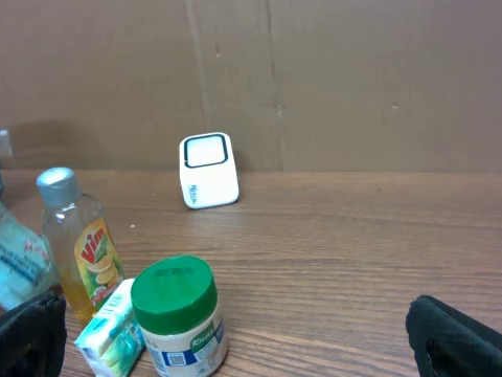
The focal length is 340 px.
In this picture, the small code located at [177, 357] is positioned, with respect to the yellow bottle, to the right.
Gripper direction (vertical, image) to get away from the small code: up.
Vertical direction of the small code from the yellow bottle in the frame: down
